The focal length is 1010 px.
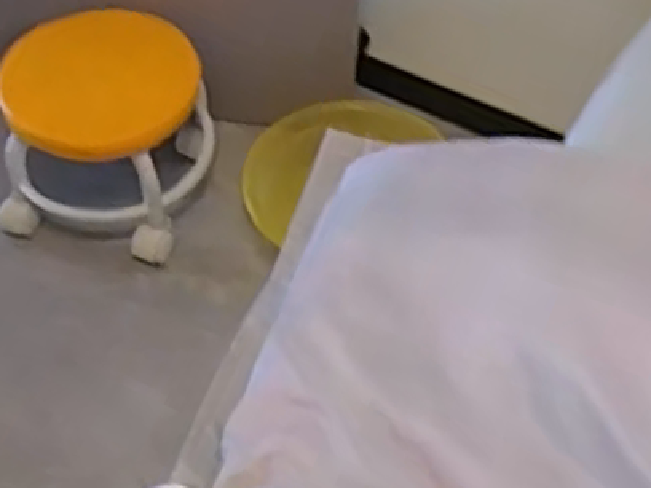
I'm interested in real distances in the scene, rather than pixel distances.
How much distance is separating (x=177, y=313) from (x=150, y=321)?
0.037m

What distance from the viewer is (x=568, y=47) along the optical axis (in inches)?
54.43

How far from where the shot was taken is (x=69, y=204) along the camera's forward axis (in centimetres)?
133.6

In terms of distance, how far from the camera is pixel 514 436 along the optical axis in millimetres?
626

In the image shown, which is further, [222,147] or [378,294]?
[222,147]

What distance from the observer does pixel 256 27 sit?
1308mm

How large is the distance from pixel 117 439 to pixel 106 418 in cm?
3.8

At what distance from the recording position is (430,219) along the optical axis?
70.5cm

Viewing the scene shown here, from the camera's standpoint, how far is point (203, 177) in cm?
143.2

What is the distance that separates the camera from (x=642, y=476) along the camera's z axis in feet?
1.956

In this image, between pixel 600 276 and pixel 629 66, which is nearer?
pixel 600 276

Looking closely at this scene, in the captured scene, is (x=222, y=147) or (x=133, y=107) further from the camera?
(x=222, y=147)

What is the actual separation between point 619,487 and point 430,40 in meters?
0.954

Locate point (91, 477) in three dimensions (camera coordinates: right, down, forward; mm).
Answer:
(-273, 273, 1184)

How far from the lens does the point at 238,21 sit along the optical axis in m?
1.315

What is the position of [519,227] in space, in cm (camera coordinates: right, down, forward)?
(13.1, -1.2, 68.2)

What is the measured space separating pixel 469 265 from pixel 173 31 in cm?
71.6

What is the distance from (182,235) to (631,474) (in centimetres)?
87.9

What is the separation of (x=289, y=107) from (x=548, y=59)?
0.366 meters

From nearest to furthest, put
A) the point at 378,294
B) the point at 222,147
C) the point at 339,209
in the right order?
the point at 378,294, the point at 339,209, the point at 222,147

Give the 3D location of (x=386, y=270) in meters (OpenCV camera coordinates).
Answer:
(0.042, 0.018, 0.693)

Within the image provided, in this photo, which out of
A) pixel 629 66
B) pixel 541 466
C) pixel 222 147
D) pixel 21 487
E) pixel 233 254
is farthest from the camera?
pixel 222 147

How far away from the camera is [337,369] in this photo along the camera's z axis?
66.3cm
